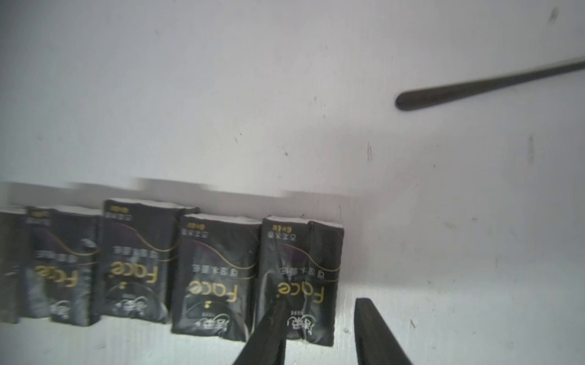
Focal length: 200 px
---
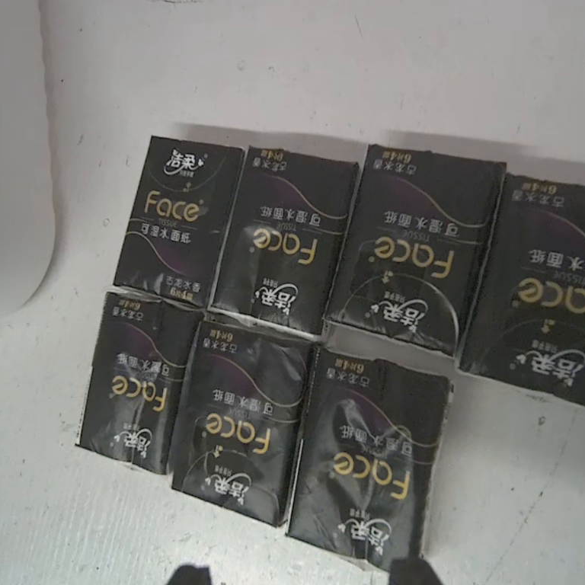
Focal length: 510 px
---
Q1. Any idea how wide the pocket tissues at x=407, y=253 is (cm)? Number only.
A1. 4.3

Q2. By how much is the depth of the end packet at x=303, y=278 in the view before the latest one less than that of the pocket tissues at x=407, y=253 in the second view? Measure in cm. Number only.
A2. 6.2

